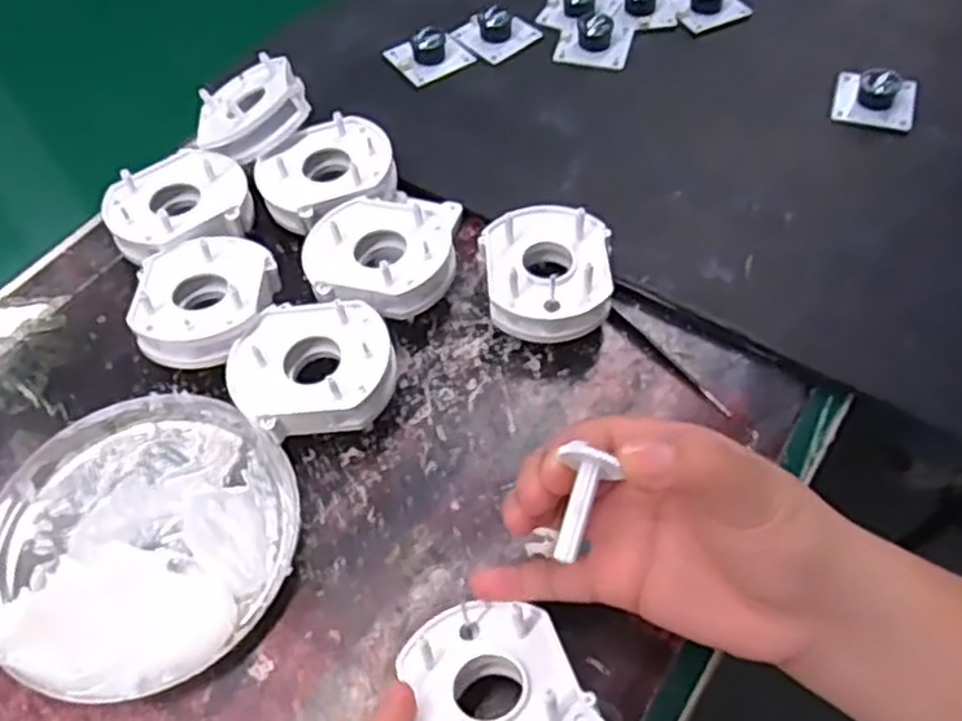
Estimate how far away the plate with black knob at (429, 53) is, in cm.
50.7
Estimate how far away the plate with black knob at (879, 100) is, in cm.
46.9
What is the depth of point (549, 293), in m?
0.380
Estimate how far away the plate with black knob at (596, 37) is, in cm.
51.3
